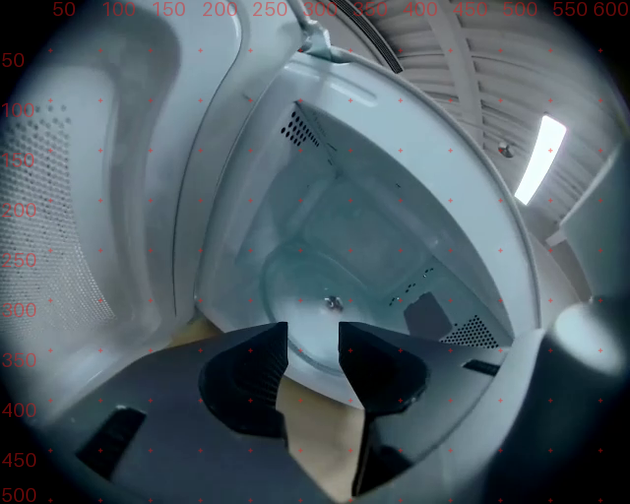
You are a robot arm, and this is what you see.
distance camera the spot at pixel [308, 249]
332 mm
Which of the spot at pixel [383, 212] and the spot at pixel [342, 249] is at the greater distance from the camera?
the spot at pixel [342, 249]
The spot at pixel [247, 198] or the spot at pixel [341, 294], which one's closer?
the spot at pixel [247, 198]
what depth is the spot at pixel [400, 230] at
296 mm
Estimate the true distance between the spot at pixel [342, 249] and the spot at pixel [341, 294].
109 mm
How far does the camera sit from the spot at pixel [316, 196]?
287 mm
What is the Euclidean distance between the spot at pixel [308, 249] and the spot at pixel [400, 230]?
206 mm
